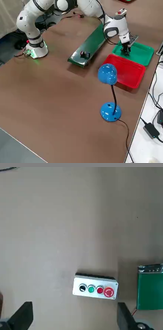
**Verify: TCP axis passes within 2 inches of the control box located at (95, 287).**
No.

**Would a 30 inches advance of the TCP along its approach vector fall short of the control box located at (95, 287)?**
No.

